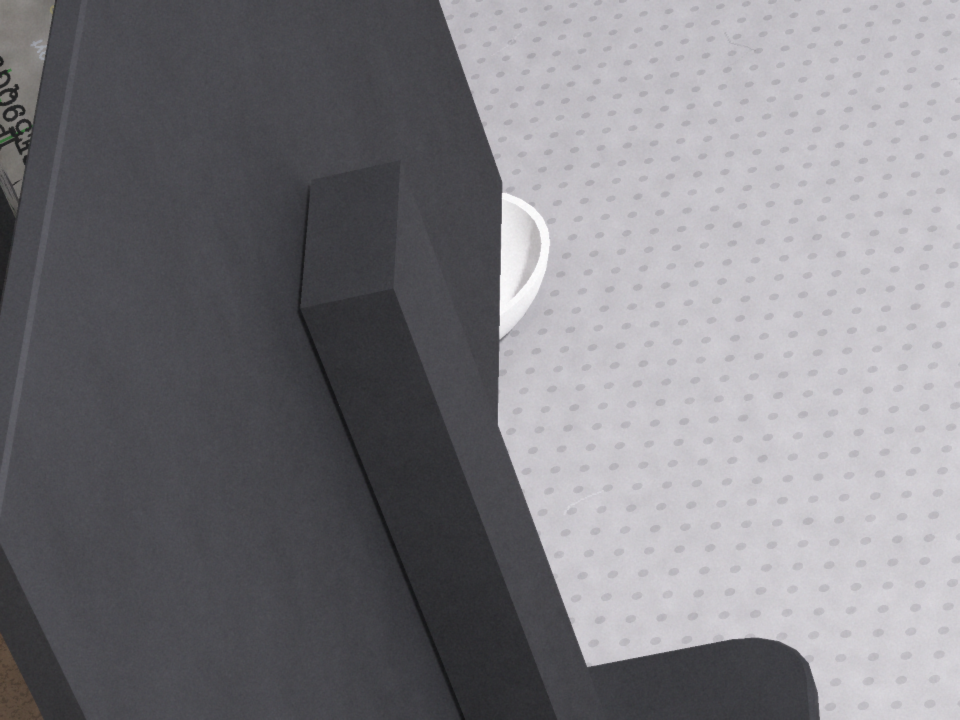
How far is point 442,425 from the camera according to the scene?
1006 millimetres

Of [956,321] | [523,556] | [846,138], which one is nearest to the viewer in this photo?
[523,556]

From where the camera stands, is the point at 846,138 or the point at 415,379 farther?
the point at 846,138

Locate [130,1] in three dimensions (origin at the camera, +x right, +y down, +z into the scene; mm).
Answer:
(-81, -83, 886)

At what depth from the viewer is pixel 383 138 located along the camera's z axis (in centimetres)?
113.7

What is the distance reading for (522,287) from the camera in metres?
1.42

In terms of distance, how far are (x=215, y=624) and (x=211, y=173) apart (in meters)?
0.13

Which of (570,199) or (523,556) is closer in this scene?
(523,556)

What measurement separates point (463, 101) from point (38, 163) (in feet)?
1.59

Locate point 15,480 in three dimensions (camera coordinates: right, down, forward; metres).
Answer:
(-0.089, 0.023, 0.731)

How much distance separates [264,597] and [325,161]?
0.636ft

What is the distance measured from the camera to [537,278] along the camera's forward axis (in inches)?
54.56

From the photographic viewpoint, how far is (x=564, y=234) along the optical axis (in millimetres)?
1449

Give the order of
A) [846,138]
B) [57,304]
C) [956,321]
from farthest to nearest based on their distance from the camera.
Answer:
[846,138]
[956,321]
[57,304]

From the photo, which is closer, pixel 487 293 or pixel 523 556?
pixel 523 556

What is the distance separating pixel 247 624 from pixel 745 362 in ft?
1.68

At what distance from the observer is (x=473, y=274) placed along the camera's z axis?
1.23 metres

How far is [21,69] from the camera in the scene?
4.491 ft

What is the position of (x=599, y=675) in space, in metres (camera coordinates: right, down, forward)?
(0.039, 0.103, 1.245)

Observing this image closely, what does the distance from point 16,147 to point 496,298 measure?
8.60 inches

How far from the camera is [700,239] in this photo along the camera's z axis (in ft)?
4.67

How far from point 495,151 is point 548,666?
0.46 metres

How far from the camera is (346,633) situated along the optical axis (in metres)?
0.96
